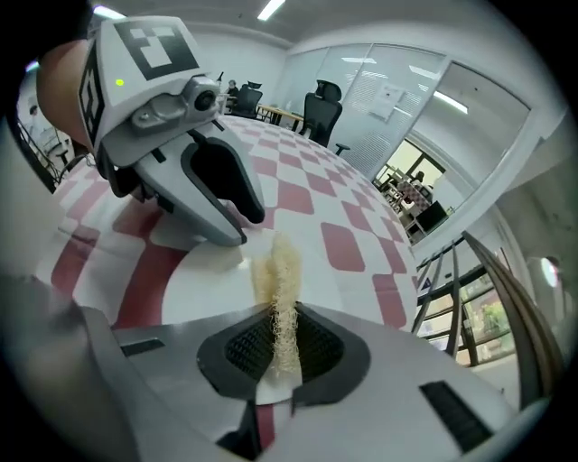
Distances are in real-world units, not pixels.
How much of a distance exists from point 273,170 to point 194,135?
0.20 meters

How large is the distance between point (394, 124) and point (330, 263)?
1.85 metres

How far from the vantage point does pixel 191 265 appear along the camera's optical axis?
4.02 inches

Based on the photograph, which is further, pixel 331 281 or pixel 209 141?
pixel 331 281

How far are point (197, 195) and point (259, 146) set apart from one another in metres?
0.34

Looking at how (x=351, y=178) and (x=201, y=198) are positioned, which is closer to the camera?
(x=201, y=198)

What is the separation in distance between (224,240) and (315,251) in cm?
11.2

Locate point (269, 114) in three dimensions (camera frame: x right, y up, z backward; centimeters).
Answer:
(-46.4, 290.1, -264.3)

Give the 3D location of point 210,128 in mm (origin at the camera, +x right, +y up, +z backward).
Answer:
(-71, 97, -96)

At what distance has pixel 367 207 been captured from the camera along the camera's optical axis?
12.82 inches

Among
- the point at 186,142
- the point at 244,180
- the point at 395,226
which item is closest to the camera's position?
the point at 186,142

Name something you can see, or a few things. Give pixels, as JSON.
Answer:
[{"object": "scrubber", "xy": [278, 270]}]

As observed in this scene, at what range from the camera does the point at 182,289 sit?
0.09 metres

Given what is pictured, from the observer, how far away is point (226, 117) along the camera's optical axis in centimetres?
49.4

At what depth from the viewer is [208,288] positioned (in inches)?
3.90

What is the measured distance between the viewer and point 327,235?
20.1 centimetres

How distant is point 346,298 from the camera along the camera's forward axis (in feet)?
0.48

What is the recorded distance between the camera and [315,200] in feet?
0.82
